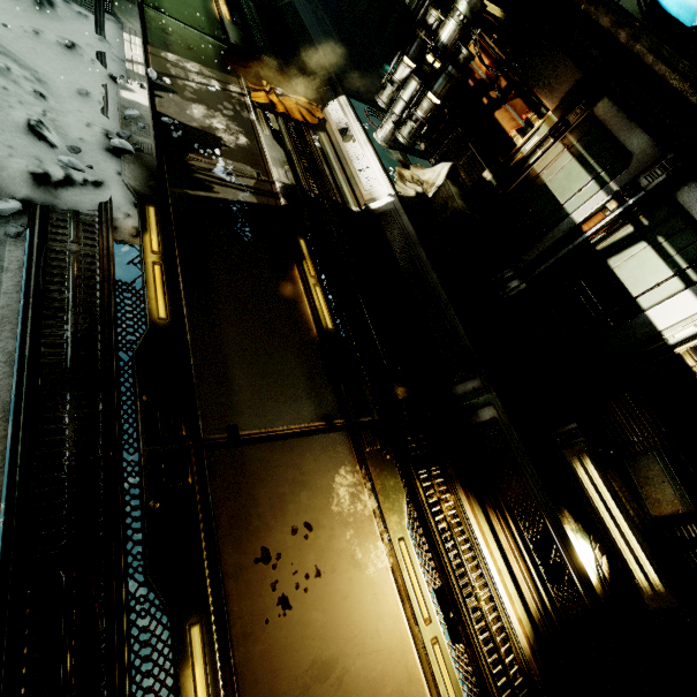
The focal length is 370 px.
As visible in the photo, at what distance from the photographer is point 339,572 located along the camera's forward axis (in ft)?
9.42

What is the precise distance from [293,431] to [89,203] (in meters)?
2.79

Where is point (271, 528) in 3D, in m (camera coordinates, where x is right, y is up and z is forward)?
(-0.58, -1.35, 2.78)

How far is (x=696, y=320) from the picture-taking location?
174 inches

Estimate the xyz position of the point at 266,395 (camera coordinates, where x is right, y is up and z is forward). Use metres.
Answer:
(-0.74, -0.43, 3.35)

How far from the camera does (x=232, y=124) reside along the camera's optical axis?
539cm

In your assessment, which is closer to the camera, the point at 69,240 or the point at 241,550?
the point at 241,550

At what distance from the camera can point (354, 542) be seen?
10.0 ft

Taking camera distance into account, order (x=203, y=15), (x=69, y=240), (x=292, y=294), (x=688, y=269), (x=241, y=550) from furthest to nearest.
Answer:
(x=203, y=15)
(x=688, y=269)
(x=292, y=294)
(x=69, y=240)
(x=241, y=550)

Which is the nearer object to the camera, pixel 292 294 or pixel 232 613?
pixel 232 613

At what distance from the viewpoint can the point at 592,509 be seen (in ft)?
13.7

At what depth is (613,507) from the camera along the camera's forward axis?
4090 mm

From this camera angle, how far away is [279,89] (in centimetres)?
662

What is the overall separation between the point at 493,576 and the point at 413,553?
1.04 metres

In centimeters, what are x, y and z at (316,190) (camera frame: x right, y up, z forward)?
(-50, 241, 563)

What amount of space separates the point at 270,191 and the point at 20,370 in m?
3.60

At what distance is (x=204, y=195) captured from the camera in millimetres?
4300

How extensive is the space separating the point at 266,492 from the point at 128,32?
21.1ft

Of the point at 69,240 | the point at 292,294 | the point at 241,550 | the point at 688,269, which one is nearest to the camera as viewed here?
the point at 241,550

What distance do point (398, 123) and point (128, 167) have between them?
187 inches

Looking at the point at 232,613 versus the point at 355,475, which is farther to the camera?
the point at 355,475

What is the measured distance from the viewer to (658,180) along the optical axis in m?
4.62

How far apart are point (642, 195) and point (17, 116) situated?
22.3 ft
